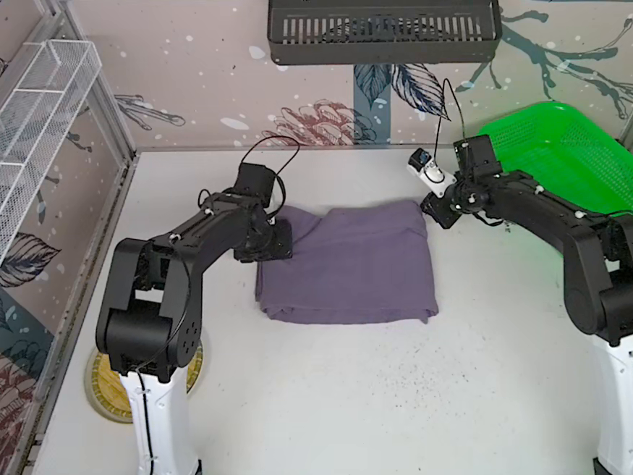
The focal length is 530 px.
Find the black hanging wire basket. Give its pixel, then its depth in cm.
(307, 25), 97.4 cm
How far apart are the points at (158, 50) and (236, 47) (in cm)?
16.5
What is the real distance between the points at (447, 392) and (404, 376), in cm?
7.4
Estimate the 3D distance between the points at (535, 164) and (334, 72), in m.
0.503
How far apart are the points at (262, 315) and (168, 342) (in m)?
0.404
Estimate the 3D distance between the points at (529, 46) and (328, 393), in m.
0.791
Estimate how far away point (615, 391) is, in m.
0.627
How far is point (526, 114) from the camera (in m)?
1.191
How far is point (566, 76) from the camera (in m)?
1.153
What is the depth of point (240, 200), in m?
0.765
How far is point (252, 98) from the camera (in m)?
1.202
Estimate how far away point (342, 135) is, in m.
1.276
